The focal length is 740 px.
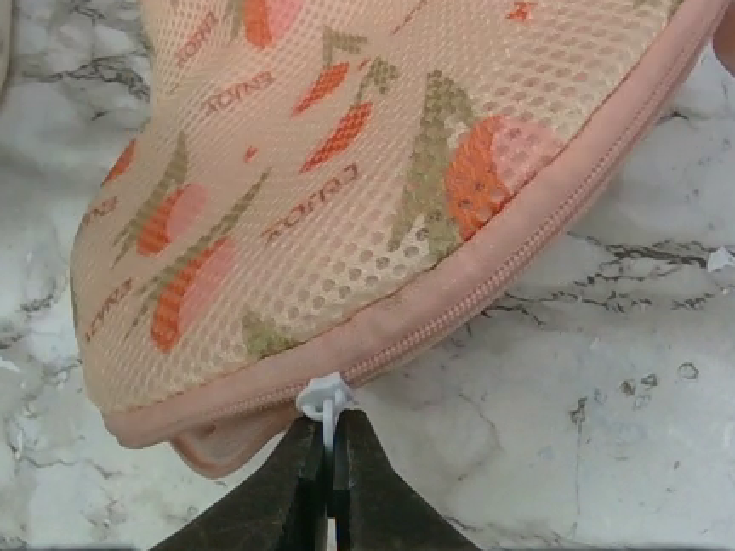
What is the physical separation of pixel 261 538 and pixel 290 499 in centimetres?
1.3

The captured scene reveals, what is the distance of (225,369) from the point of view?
0.132m

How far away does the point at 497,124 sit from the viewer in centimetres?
12.7

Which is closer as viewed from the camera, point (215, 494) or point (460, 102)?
point (460, 102)

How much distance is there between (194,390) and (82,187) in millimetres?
205

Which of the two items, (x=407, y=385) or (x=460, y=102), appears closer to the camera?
(x=460, y=102)

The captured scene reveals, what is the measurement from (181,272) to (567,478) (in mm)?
143

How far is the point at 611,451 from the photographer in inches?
9.04

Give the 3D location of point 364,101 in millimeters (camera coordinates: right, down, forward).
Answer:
(-1, -38, 165)

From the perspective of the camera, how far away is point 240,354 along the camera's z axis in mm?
131

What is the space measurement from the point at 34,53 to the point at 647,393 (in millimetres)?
293

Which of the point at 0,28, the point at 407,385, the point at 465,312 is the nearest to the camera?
the point at 465,312

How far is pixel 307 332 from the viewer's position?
0.414 feet

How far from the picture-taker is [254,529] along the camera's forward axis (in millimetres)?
82

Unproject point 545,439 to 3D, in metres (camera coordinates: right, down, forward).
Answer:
(0.058, 0.053, 0.236)

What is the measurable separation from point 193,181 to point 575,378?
0.135 meters

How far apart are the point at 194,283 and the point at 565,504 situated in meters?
0.144

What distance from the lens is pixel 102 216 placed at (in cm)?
21.1

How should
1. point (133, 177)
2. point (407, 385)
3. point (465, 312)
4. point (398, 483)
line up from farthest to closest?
point (407, 385) → point (133, 177) → point (465, 312) → point (398, 483)

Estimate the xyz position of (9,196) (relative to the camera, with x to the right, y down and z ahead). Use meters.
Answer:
(-0.155, -0.034, 0.320)

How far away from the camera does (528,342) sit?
24.5 centimetres

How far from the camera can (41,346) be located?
29.7 cm

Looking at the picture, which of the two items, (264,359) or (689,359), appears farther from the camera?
(689,359)
